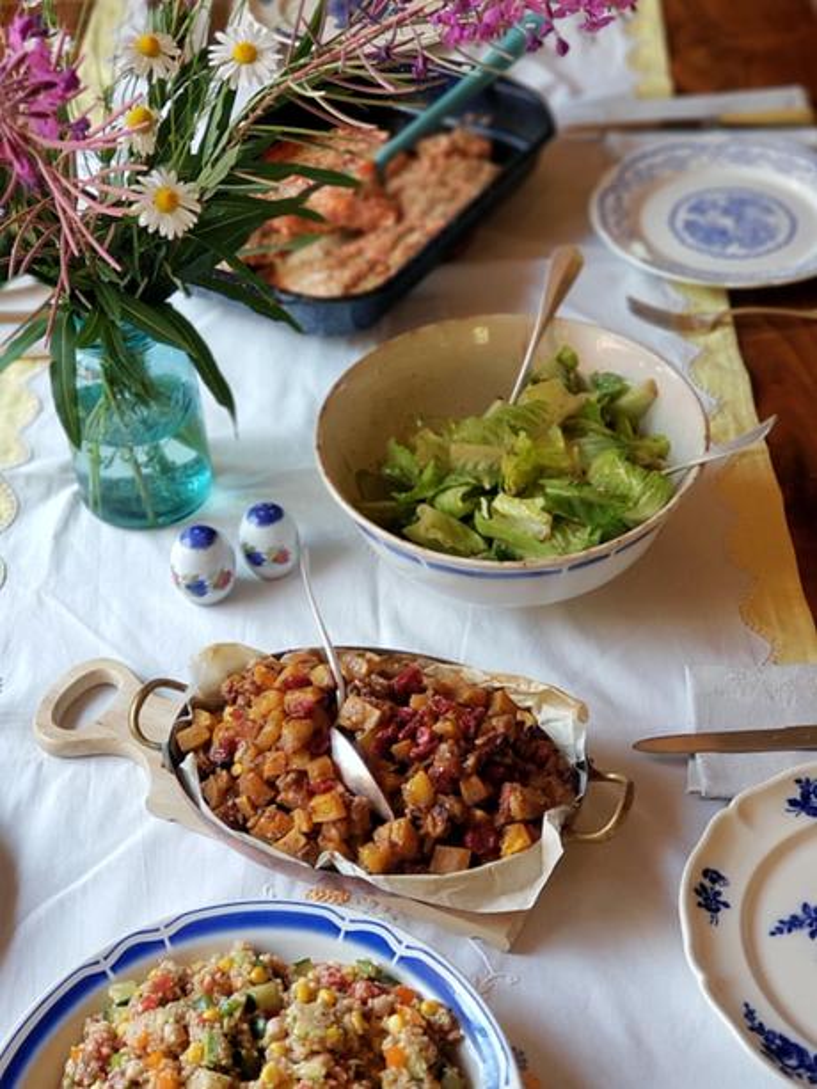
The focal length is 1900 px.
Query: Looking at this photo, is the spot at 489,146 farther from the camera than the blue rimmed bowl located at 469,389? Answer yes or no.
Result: yes
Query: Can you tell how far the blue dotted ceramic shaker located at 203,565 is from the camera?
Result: 1.3 m
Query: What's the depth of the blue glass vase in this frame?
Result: 1.3 m
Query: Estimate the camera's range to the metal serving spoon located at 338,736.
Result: 1.2 m
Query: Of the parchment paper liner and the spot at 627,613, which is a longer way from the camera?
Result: the spot at 627,613
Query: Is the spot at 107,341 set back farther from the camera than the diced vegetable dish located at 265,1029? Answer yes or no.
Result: yes
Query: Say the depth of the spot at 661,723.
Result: 1.3 m
